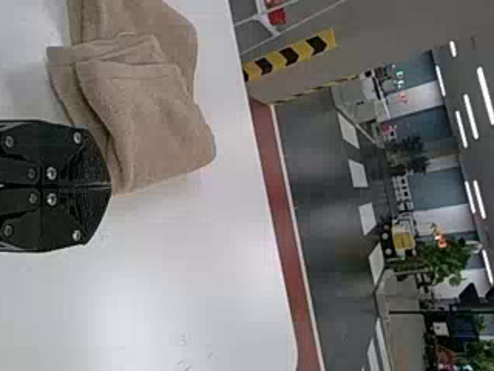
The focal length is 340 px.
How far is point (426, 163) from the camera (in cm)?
1169.6
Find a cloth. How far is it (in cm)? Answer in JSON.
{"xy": [121, 88], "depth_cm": 31.0}
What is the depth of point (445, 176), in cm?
1185.2
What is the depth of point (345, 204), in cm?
532.5
